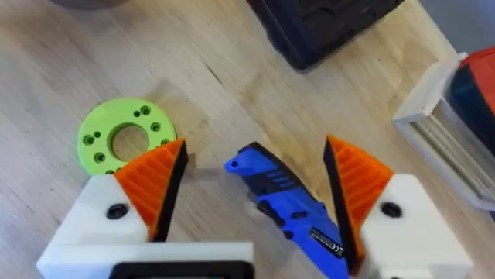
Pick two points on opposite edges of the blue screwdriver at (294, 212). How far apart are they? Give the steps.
Physical size ≈ 4.6 cm
Endpoints: (280, 227), (311, 196)
Size in pixels = √((311 − 280)² + (227 − 196)²) = 44 px
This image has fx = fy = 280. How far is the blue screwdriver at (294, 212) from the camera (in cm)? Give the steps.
Depth = focal length × physical size ÷ size in pixels = 280 × 4.6 ÷ 44 = 29.3 cm
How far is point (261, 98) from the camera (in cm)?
33.3
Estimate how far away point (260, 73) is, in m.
0.336
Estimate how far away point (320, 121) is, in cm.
34.9
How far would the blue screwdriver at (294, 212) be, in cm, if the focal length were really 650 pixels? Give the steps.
Depth = focal length × physical size ÷ size in pixels = 650 × 4.6 ÷ 44 = 68.0 cm
